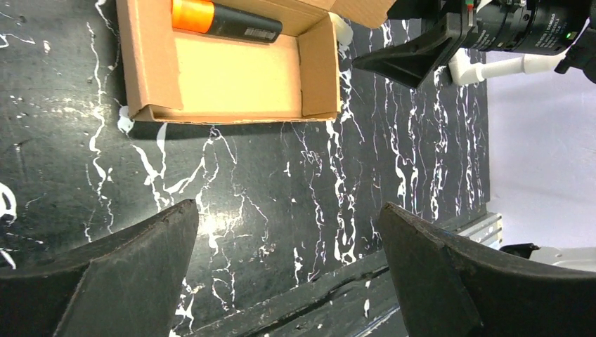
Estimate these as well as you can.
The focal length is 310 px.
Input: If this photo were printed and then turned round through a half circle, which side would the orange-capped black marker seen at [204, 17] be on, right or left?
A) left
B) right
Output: B) right
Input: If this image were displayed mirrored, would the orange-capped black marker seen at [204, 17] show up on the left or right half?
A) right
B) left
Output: A) right
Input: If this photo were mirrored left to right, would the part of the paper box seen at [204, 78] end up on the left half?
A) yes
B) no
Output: B) no
